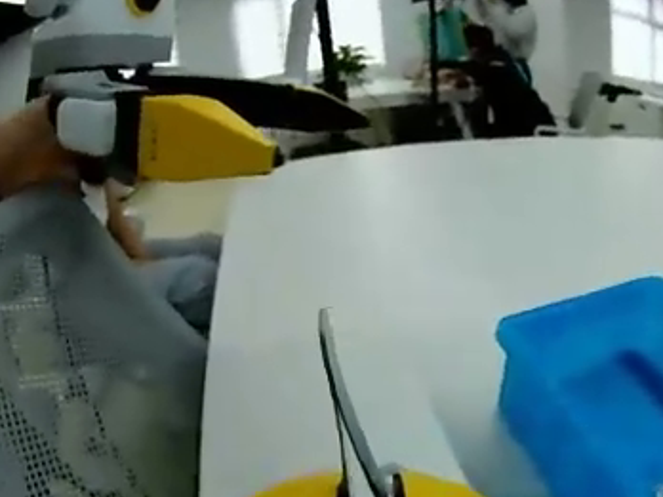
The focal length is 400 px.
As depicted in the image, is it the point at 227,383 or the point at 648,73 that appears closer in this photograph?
the point at 227,383

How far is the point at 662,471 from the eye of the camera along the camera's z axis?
0.117m

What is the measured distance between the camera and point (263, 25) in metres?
3.627

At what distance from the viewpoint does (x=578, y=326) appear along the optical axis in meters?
0.171

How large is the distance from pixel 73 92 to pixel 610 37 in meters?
4.530

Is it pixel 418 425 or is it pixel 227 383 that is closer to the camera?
pixel 418 425

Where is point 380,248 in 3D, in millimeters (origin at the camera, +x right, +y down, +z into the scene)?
(44, 0, 360)

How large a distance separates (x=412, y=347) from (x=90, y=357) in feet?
0.607

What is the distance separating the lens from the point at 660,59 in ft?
11.707

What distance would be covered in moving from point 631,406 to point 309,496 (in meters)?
0.181

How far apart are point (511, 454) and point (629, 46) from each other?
5.607m

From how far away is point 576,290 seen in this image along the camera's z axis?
264mm

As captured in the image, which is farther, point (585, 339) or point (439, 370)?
point (439, 370)

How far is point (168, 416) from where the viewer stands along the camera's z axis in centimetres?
19.9

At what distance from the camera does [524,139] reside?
74.0 cm

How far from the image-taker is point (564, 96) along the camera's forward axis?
313.5cm

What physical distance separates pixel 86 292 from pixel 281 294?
15.1 cm

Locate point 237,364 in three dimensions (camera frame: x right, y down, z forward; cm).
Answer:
(-6.0, 7.1, 23.9)

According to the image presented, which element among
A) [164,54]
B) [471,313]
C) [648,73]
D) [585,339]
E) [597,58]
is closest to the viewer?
[585,339]

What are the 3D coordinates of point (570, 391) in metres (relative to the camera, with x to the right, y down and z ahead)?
(0.126, 0.075, 0.177)

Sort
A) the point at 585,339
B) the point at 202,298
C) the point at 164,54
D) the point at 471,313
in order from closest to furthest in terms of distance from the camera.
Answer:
the point at 585,339
the point at 164,54
the point at 471,313
the point at 202,298

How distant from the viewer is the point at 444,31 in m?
1.569

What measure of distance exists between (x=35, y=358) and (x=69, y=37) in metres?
0.147
